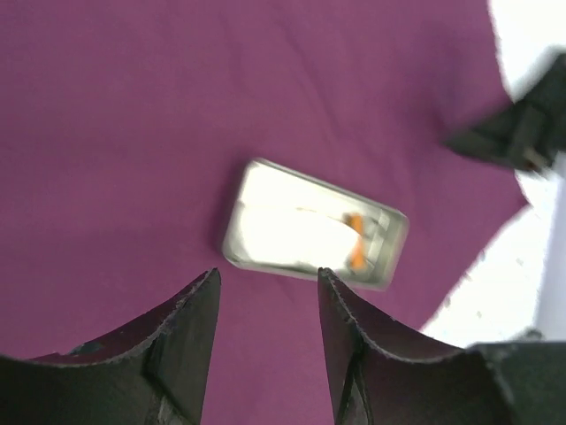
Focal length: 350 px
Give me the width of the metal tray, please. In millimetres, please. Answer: Around 95 mm across.
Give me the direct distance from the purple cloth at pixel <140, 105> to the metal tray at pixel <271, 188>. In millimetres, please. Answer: Roughly 123 mm.
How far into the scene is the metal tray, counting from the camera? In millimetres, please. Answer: Depth: 307 mm.
